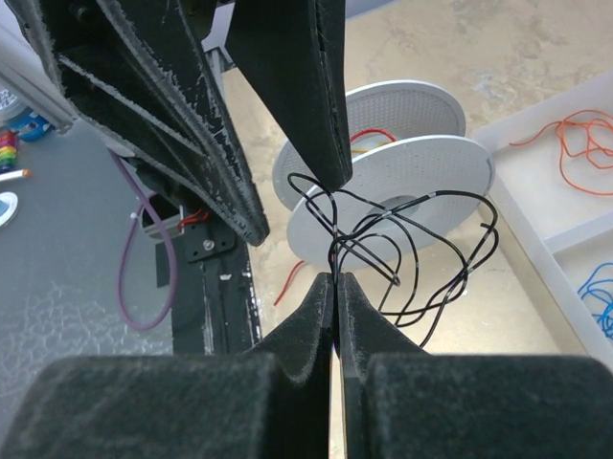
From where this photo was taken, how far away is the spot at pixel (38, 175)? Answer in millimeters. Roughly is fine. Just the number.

732

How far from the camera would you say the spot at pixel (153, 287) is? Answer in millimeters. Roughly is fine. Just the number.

554

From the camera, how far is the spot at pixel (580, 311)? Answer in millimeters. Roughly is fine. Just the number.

344

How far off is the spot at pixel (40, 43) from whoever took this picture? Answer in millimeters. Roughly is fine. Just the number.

126

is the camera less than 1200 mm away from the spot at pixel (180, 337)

Yes.

